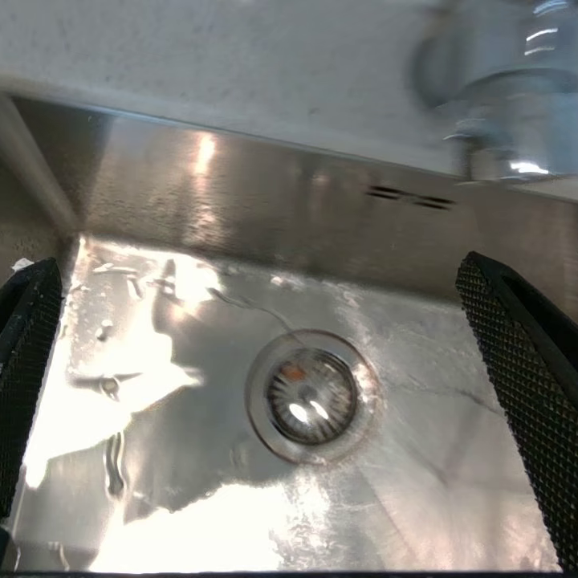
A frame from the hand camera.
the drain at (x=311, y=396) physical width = 0.121 m
